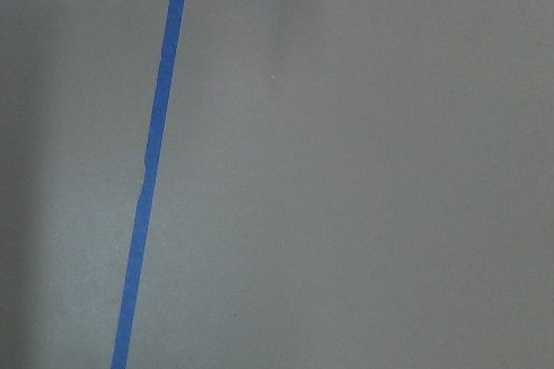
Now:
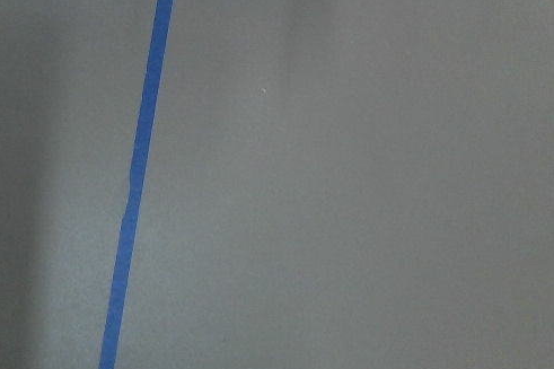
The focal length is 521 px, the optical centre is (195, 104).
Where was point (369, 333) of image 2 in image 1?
[371, 307]
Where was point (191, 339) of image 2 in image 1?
[203, 314]
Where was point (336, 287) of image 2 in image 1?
[340, 264]
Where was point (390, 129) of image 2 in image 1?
[392, 113]
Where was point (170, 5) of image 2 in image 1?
out of view
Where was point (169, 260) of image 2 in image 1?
[182, 239]
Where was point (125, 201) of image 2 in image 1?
[140, 183]
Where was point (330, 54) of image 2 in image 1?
[335, 42]
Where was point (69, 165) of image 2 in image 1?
[87, 148]
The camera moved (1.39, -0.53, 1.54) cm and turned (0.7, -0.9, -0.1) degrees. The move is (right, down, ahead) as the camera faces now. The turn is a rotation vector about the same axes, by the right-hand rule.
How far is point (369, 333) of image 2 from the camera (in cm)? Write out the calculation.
Match in image 1: (371, 307)
Lens distortion: small
Without the rotation = (371, 307) rotated by (-0.7, 0.9, 0.1) degrees = (381, 316)
Parallax in y = 316 − 333 = -17 px
Pixels from centre = 316 − 104 = 212 px
Depth = (focal length × move down − pixels from centre × move ahead) ÷ parallax = (521 × (-0.53) − 212 × 1.54) ÷ (-17) = (-276.13 − 326.48) ÷ (-17) = -602.61 ÷ (-17) = 35.4 cm
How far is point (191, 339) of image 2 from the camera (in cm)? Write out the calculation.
Match in image 1: (203, 314)
Lens distortion: small
Without the rotation = (203, 314) rotated by (-0.7, 0.9, 0.1) degrees = (211, 322)
Parallax in x = 211 − 191 = 20 px
Pixels from centre = 211 − 195 = 16 px
Depth = (focal length × move right − pixels from centre × move ahead) ÷ parallax = (521 × 1.39 − 16 × 1.54) ÷ 20 = (724.19 − 24.64) ÷ 20 = 699.55 ÷ 20 = 35.0 cm
